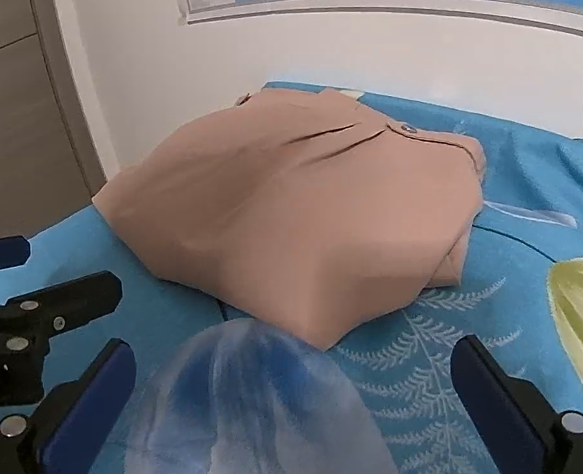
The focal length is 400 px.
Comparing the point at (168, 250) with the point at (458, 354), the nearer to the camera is the point at (458, 354).
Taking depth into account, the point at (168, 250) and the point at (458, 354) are twenty-one centimetres apart.
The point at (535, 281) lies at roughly twenty-one centimetres from the camera.
